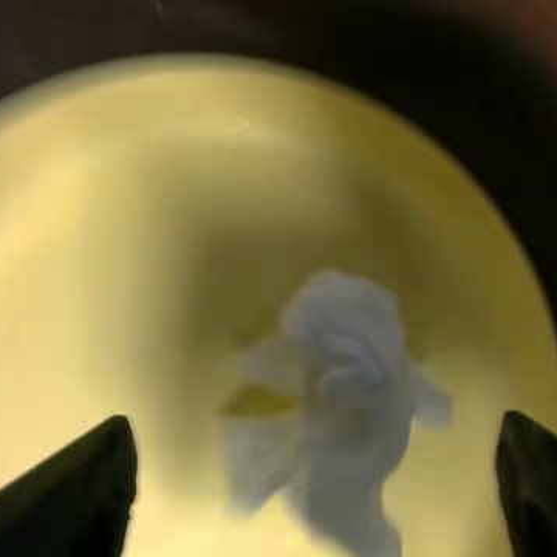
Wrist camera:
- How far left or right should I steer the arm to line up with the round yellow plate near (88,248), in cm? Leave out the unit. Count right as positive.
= -6.2
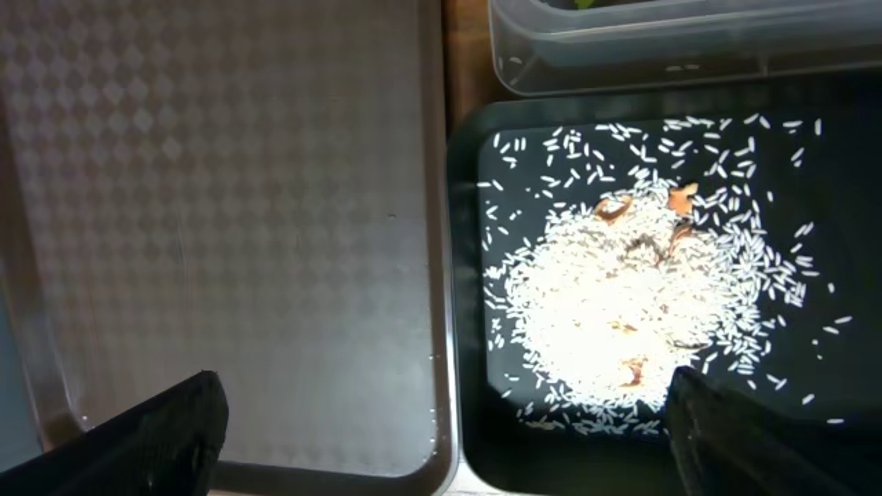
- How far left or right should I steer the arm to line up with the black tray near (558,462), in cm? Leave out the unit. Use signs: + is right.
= 6.6
